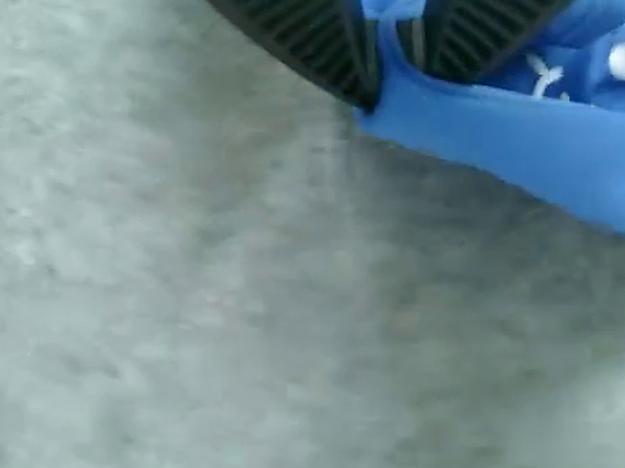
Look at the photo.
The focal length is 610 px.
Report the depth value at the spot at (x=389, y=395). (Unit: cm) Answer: 17.9
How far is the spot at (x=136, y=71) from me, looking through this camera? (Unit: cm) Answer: 21.1
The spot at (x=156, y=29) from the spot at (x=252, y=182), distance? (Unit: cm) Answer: 6.6
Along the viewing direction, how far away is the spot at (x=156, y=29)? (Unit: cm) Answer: 21.4
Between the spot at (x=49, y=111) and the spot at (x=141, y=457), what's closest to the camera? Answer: spot at (x=141, y=457)
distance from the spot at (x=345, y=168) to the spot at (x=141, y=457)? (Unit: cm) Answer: 10.4
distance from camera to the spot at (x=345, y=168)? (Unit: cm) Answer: 19.9
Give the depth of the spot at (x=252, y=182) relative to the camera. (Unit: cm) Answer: 19.9
